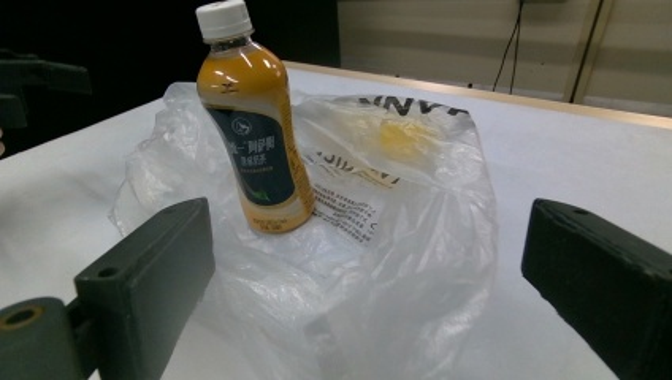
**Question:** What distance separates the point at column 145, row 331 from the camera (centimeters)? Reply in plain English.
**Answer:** Looks like 6.2 centimetres.

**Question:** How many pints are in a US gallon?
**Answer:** There are 8 US pints in a US gallon.

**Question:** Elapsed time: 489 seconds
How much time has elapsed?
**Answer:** 489 seconds have elapsed.

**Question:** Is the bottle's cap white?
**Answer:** Yes, it's white.

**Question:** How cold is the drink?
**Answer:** Can't tell from a photo.

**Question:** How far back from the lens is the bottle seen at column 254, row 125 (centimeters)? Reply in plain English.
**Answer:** Its depth is about 22.4 centimetres.

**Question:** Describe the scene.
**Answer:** A bottle with an orange-brown drink, a dark label and a white cap stands on a crumpled, translucent plastic bag. The bag lies on a white table, and something yellow shows near its far side. Dark gripper jaws are visible at the left and right edges.

